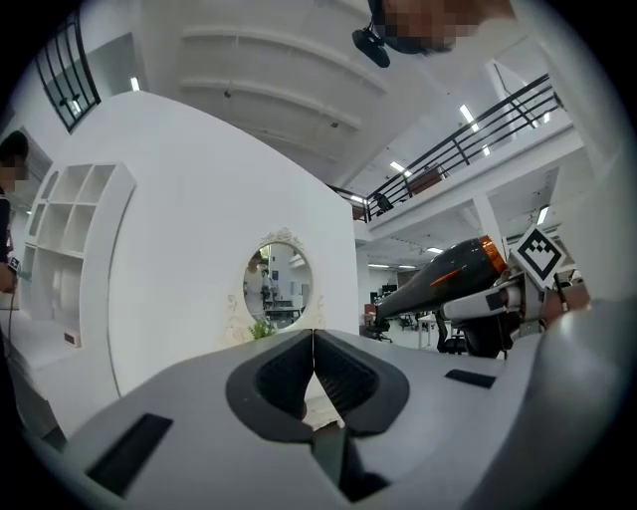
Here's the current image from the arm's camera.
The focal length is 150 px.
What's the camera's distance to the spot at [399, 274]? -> 6.344 metres
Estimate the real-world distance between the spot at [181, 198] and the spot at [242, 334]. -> 0.934 metres
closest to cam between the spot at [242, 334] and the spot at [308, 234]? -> The spot at [242, 334]
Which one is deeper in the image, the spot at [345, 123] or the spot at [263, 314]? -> The spot at [345, 123]
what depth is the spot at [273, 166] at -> 1.156 metres
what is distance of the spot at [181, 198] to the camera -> 0.740 metres
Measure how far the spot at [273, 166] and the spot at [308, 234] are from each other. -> 0.676 metres
